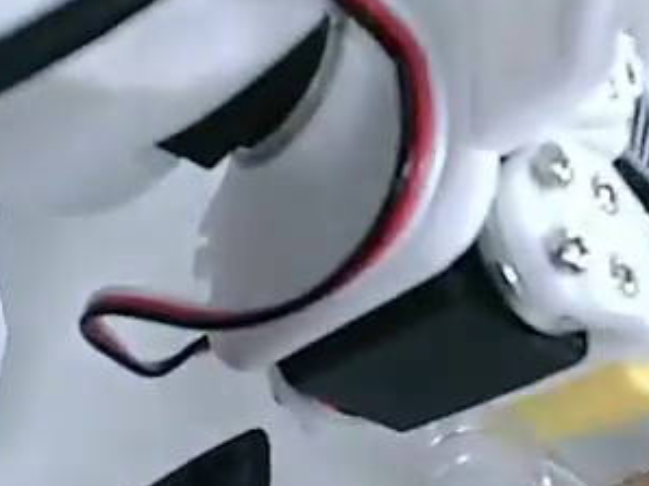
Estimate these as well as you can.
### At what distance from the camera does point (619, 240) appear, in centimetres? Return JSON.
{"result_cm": 11.6}

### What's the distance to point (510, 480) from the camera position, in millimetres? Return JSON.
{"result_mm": 236}

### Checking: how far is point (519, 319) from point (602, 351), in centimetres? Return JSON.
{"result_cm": 1.4}

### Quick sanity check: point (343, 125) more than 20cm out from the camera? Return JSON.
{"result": false}

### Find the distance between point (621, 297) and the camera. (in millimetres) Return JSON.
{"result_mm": 113}

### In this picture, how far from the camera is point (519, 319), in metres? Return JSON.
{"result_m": 0.112}

